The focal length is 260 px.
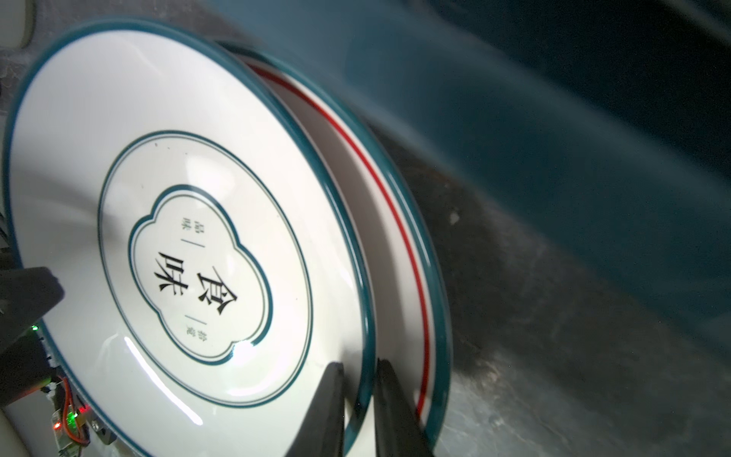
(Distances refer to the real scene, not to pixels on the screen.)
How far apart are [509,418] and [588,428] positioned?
2.3cm

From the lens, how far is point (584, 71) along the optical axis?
0.220ft

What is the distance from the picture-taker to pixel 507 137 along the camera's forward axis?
3.15 inches

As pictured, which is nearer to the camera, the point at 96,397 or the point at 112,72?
the point at 112,72

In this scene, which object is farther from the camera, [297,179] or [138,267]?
[138,267]

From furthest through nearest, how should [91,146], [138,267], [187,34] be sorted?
[138,267]
[91,146]
[187,34]

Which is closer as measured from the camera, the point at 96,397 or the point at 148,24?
the point at 148,24

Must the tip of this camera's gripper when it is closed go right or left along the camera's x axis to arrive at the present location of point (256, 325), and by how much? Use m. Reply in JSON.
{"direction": "left", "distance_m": 0.044}

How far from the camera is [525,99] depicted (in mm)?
76

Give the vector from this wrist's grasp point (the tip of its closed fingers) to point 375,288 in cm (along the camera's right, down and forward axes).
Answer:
(0.7, -3.2, -1.2)

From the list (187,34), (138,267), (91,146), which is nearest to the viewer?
(187,34)

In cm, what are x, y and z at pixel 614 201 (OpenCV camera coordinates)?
(7.4, -0.7, 7.3)

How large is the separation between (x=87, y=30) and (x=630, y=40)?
16.1 cm

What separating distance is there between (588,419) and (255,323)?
12.8cm

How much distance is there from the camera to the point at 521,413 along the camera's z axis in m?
0.093

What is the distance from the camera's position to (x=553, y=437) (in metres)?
0.091

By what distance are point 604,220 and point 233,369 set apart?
160 mm

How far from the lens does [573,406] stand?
0.086 metres

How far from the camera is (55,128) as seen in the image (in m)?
0.113

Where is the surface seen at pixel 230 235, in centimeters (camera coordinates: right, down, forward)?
(-5.4, 0.4, 11.0)

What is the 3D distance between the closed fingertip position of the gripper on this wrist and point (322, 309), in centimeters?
2.4

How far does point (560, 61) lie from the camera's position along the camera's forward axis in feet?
0.224

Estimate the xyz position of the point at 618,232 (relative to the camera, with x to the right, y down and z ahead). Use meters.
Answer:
(0.076, 0.002, 0.074)

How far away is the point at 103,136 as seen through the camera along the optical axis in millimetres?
113

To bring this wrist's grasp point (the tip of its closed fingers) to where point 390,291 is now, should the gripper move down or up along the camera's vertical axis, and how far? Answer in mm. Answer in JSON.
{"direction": "up", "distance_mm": 31}

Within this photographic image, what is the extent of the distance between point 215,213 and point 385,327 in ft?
0.275

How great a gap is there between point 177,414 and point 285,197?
13.8cm
